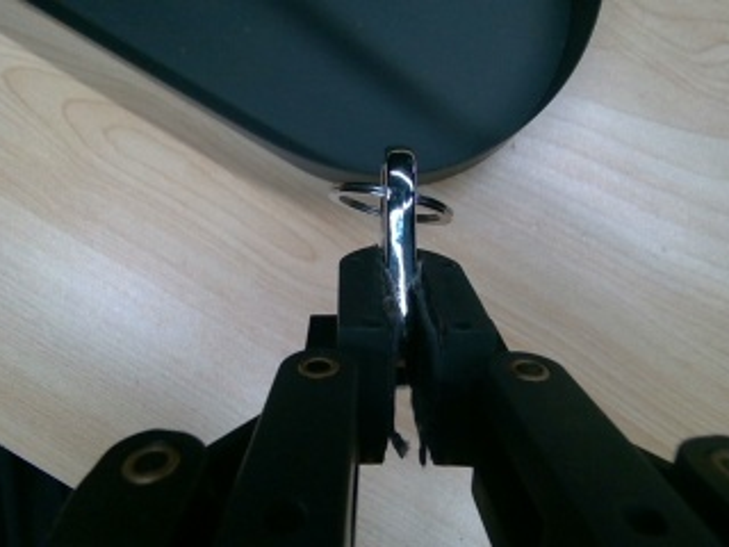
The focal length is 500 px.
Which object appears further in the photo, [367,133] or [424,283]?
[367,133]

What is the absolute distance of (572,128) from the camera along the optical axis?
0.663 feet

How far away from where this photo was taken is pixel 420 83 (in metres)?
0.200

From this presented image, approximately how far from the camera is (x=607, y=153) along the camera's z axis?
7.95 inches

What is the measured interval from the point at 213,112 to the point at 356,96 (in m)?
0.059

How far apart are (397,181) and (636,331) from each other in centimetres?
16.0

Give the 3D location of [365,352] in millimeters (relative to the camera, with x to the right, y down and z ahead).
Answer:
(0, 13, 81)

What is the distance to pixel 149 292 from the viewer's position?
20.4 cm

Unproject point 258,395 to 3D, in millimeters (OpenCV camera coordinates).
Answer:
(-44, 50, 203)

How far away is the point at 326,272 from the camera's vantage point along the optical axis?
0.203m

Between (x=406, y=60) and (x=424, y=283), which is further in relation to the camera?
(x=406, y=60)

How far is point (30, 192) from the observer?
205 millimetres

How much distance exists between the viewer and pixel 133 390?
0.667 ft

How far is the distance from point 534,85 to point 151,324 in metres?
0.185

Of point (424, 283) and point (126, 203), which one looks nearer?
point (424, 283)

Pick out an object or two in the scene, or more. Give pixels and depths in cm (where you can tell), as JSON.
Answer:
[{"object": "thin wire ring", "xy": [361, 188]}, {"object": "shallow black oval tray", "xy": [351, 78], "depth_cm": 20.0}]

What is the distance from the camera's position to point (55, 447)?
204 millimetres

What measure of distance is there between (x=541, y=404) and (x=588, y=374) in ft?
0.501
